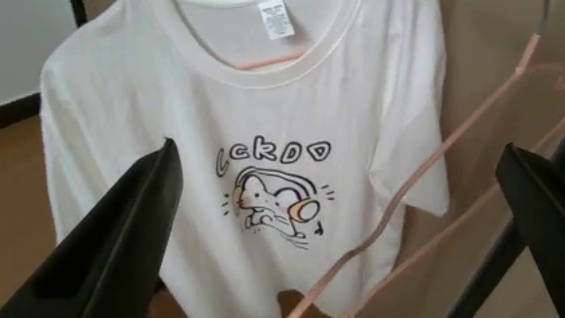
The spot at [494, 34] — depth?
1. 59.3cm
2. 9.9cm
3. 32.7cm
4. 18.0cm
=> 1
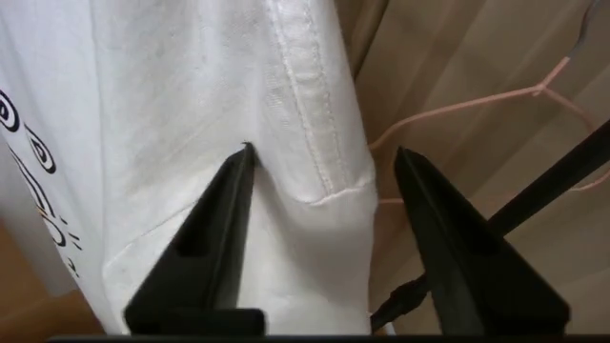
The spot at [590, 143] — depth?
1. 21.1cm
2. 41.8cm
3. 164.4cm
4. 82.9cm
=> 1
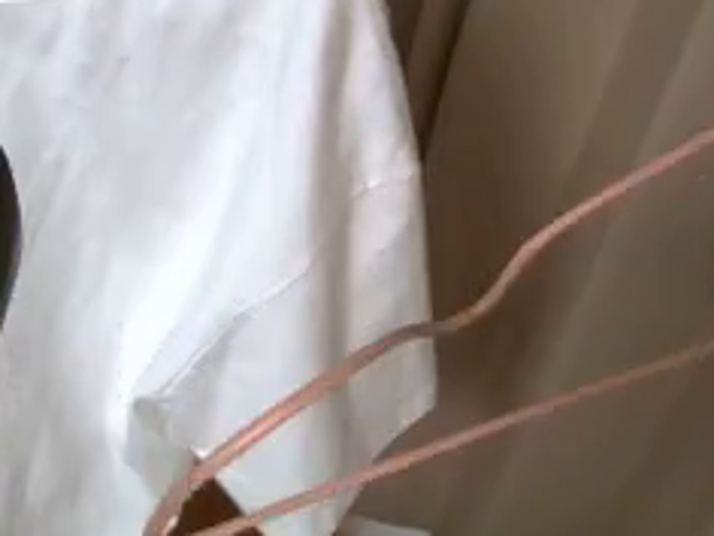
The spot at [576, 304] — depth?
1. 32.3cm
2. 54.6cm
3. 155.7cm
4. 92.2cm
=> 4
